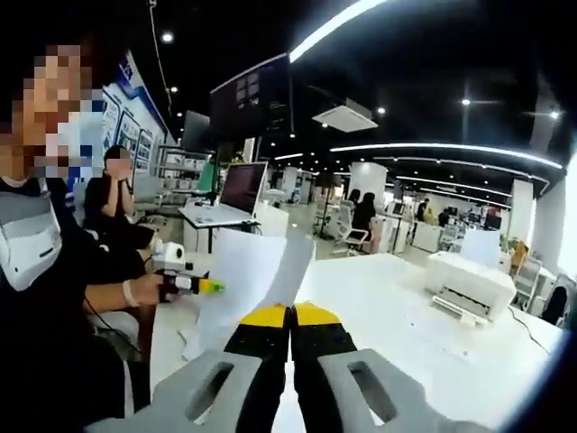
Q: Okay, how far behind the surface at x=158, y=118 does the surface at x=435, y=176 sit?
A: Approx. 1.4 m.
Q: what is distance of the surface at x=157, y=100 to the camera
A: Approx. 2.6 m.
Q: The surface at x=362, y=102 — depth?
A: Approx. 2.8 m.
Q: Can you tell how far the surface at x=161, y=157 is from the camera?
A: Approx. 4.3 m.
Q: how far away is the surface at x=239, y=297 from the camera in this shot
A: Approx. 0.4 m.
